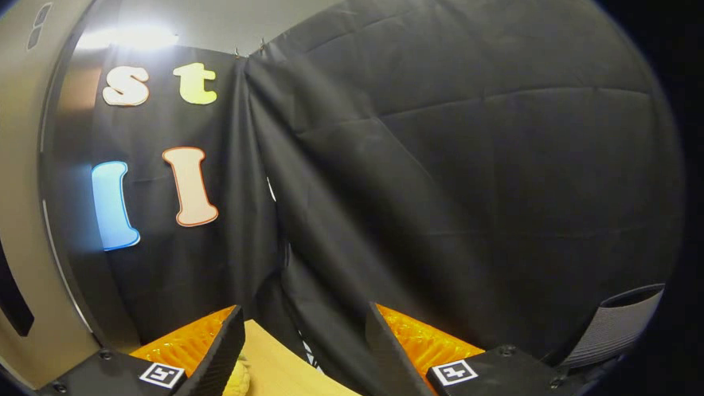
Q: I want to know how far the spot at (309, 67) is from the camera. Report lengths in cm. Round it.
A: 79 cm
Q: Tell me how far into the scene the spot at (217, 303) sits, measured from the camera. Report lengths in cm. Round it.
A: 76 cm
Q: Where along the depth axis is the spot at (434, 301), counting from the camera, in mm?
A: 650 mm
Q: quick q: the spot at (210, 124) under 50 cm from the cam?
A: nope
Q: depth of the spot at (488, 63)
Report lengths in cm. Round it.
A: 48 cm
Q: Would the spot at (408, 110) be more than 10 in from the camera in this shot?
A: yep
